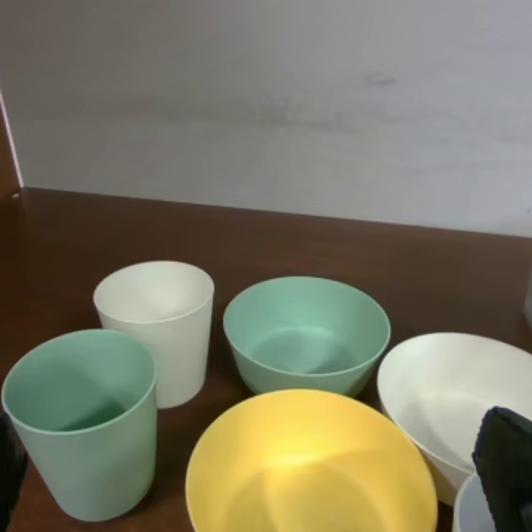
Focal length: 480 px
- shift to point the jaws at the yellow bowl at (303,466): right: 3.0 centimeters / down: 16.1 centimeters
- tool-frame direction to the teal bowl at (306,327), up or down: down
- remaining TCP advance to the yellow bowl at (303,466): 13.5 centimeters
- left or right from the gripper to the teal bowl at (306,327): right
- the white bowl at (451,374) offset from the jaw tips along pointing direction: 20.2 centimeters
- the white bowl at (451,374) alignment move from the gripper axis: right: 14.1 centimeters / down: 14.6 centimeters
